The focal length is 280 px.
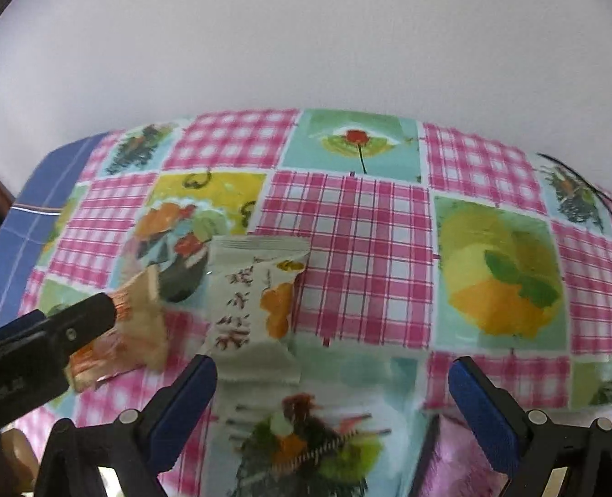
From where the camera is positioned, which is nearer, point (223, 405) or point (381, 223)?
point (223, 405)

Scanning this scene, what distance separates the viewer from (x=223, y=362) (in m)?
0.14

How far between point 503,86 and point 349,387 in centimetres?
29.8

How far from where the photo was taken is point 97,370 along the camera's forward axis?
0.440 feet

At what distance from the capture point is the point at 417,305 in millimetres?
159

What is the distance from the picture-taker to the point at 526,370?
128mm

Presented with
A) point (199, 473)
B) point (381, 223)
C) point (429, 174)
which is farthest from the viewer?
point (429, 174)

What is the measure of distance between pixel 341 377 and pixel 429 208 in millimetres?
134

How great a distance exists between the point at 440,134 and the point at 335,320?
0.20 m

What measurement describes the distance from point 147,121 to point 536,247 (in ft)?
1.47

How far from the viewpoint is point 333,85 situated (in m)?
0.24

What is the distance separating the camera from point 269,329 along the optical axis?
142 millimetres

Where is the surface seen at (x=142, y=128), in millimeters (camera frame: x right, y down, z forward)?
(-211, -158, 294)

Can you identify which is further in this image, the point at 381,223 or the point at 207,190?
the point at 207,190

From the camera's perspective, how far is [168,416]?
0.07 m

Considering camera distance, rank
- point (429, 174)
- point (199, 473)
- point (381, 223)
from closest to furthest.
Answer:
1. point (199, 473)
2. point (381, 223)
3. point (429, 174)

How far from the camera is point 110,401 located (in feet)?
0.47

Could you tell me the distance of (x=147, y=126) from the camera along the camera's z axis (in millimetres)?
293

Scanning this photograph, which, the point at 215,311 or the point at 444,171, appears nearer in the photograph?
the point at 215,311

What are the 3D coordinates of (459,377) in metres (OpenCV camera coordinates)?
(0.056, 0.047, 0.084)

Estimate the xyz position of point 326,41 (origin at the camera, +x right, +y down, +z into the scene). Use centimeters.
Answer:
(1.4, -19.5, 20.9)

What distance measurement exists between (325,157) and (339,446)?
8.21 inches

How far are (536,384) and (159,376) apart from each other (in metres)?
0.25
